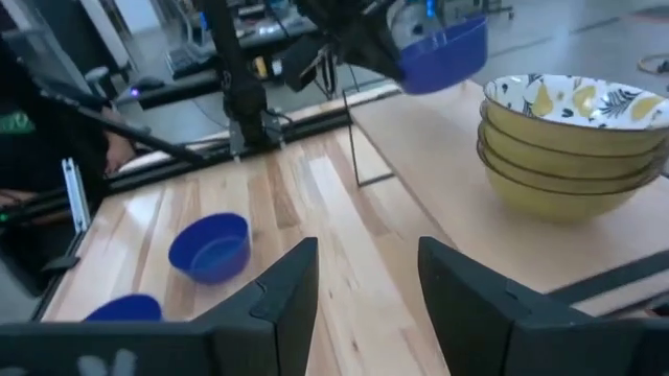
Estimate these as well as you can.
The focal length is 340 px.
### Is pixel column 262, row 335 less than 20 mm away from where the picture was taken?
nope

### please estimate depth for pixel column 137, row 164
[mm]
809 mm

### farther from camera: pixel column 362, row 54 than pixel column 26, row 103?
nope

### Work out how far pixel column 2, row 257 is from the camera's viewpoint. [mm]
820 mm

